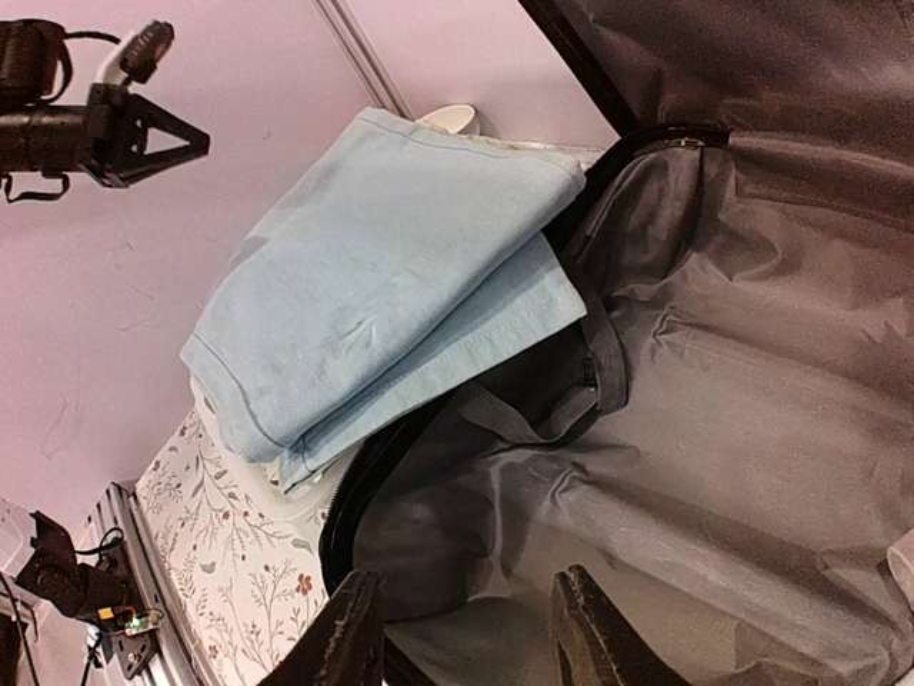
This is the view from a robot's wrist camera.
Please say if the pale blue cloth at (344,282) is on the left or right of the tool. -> left
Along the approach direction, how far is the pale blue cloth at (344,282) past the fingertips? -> 23.6 cm
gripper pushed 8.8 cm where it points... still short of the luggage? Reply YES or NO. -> YES
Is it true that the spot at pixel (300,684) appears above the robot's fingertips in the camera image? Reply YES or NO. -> NO
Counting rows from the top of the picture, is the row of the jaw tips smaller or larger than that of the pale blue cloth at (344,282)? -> larger
